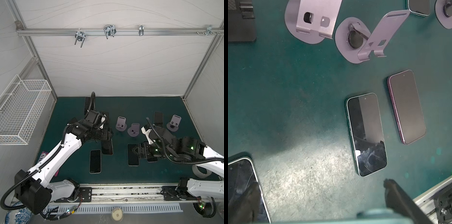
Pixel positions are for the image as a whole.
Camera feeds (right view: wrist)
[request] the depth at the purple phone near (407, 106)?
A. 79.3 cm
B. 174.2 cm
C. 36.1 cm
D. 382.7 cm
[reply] C.
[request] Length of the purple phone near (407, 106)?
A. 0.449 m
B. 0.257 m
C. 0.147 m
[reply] C.
